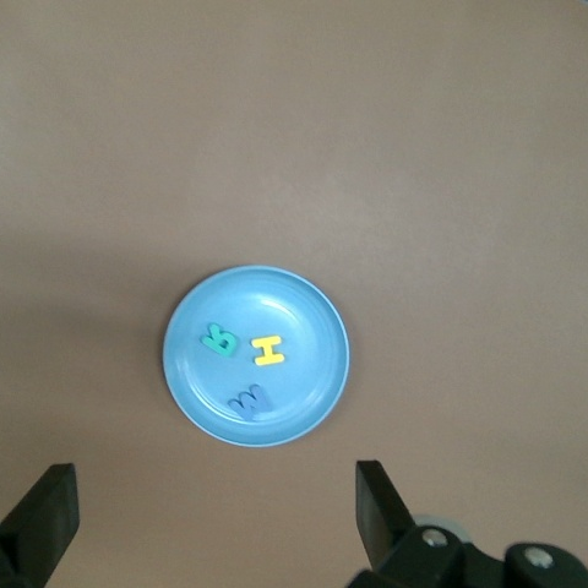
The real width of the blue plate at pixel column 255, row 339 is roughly 19.7 centimetres.
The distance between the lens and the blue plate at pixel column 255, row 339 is 51.8 centimetres.
